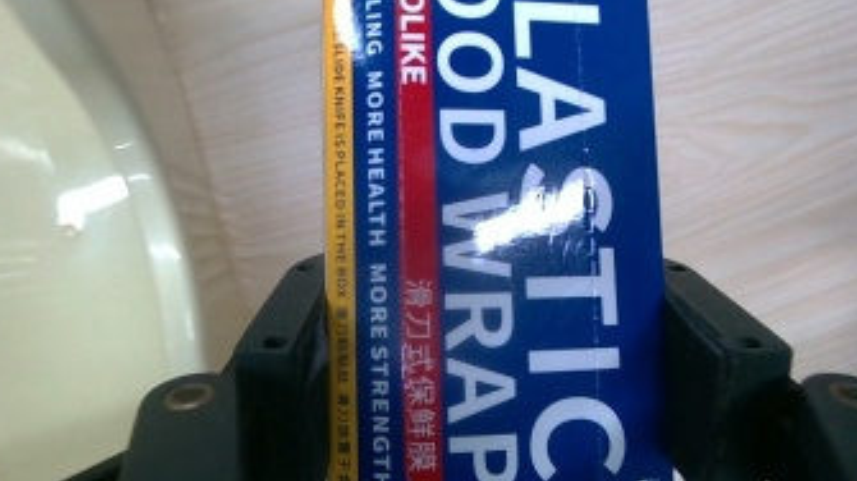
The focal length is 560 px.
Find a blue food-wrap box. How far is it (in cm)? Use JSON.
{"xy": [495, 252], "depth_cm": 8.7}
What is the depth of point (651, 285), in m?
0.088
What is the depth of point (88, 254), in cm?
27.5
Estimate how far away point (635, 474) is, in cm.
8.3
